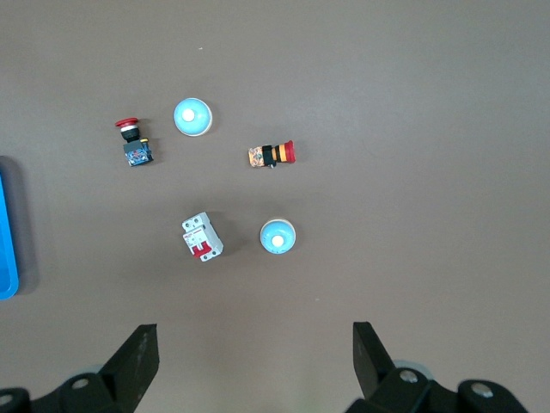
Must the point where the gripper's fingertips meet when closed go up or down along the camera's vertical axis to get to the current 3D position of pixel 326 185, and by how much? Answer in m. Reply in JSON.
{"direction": "up", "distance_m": 0.100}

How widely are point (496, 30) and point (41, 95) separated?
78.3 centimetres

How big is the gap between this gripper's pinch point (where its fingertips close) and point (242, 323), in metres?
0.511

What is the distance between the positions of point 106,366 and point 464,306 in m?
0.679

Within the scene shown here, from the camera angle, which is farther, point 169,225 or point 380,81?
point 169,225

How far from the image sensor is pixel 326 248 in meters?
0.616

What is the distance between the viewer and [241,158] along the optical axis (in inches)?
23.25

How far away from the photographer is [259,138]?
1.915ft

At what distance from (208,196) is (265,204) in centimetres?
10.5

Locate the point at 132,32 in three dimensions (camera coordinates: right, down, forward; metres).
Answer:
(-0.243, -0.296, 0.556)

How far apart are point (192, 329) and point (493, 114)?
67.8cm

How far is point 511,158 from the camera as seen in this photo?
58.3 centimetres

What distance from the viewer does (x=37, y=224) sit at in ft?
2.021

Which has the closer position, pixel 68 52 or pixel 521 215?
pixel 68 52

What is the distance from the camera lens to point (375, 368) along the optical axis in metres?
0.114

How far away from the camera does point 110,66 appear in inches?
22.29

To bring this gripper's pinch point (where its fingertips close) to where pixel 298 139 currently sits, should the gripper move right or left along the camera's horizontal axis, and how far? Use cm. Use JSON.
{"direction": "right", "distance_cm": 4.9}

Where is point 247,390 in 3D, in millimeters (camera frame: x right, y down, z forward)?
(-60, 369, 669)

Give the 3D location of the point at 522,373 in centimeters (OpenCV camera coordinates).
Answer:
(48.6, 32.9, 65.3)

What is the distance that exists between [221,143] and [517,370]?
724 millimetres

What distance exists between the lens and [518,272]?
61.9 cm

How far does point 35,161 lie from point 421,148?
69.1cm

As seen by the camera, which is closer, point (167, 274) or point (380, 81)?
point (380, 81)

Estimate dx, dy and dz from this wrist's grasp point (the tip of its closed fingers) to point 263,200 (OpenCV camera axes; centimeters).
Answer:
(-1.4, -7.4, 43.9)

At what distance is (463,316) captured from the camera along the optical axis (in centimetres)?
63.5
